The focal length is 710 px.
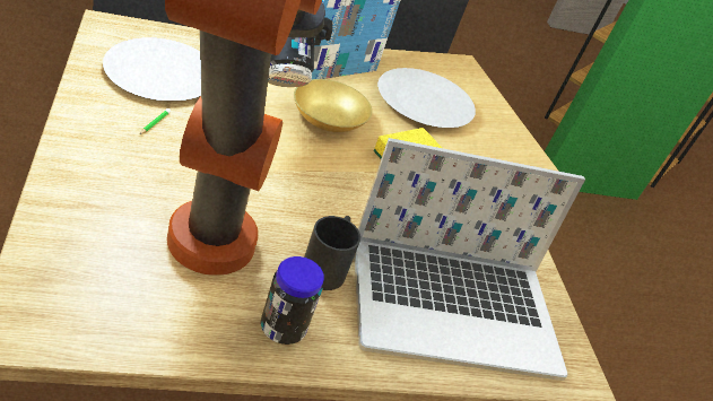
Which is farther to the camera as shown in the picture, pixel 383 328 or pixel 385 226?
pixel 385 226

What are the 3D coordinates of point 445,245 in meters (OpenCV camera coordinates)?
(0.140, 0.071, 1.137)

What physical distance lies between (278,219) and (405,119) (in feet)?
1.416

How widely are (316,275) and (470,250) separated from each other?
13.15 inches

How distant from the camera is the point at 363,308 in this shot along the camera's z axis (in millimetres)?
1019

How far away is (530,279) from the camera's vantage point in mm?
1164

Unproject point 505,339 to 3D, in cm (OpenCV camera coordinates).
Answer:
(21.4, 20.0, 105.2)

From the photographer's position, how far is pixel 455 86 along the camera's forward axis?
1.553m

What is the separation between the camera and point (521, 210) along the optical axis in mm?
1107

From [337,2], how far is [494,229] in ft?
1.763

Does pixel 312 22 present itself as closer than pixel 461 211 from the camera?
Yes

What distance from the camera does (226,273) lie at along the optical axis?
1.005 metres

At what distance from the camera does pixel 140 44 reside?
1.359m

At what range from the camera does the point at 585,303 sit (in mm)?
2309

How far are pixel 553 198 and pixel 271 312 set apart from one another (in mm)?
467

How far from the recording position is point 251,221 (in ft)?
3.451
